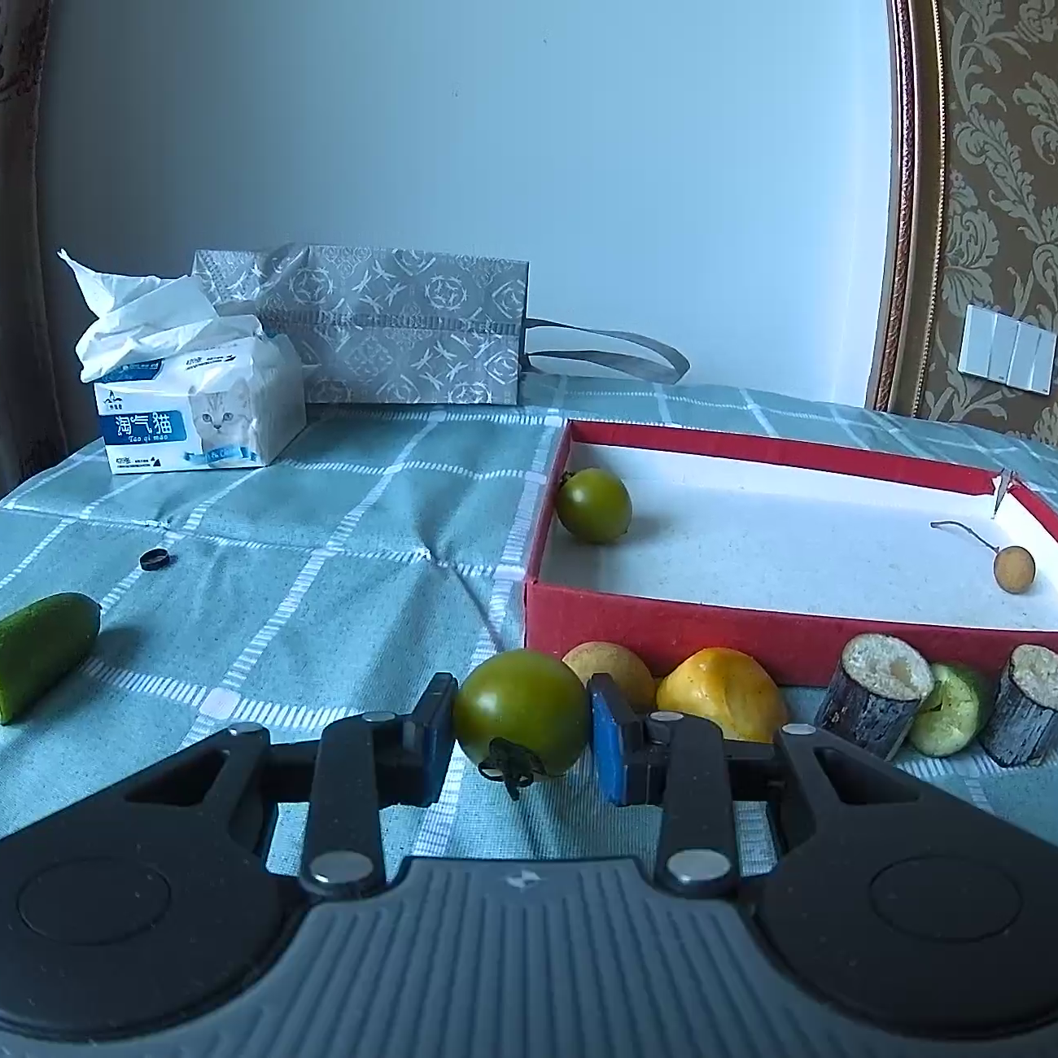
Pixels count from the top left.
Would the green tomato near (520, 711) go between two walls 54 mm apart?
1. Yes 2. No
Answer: 1. Yes
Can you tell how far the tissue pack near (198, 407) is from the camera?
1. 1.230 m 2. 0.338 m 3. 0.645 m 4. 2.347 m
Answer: 2. 0.338 m
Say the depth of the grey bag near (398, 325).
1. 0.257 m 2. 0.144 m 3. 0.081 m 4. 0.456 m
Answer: 4. 0.456 m
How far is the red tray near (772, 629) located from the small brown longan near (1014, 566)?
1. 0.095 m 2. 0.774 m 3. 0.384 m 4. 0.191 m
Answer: 4. 0.191 m
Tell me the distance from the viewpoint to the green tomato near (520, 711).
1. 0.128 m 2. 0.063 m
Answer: 1. 0.128 m
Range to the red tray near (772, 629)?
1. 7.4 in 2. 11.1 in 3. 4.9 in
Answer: 1. 7.4 in
